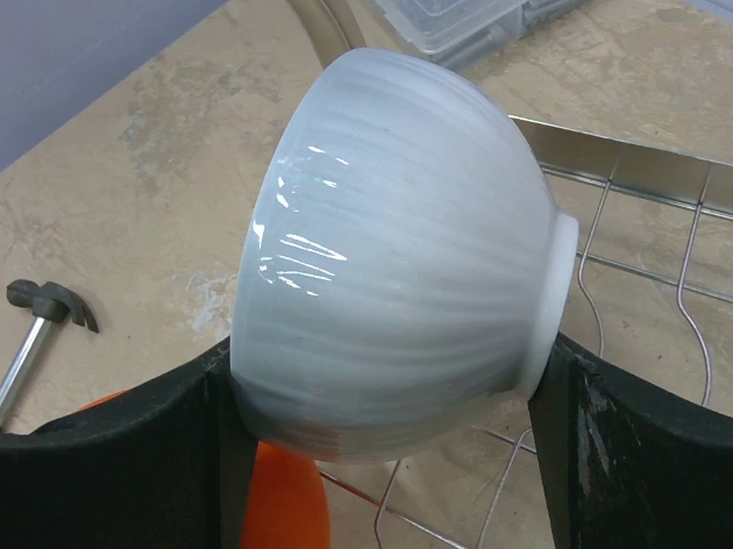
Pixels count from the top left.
Euclidean distance the white bowl seen at (405, 269) to the hammer seen at (49, 299): 12in.
measured depth of the hammer seen at (49, 299): 12in.
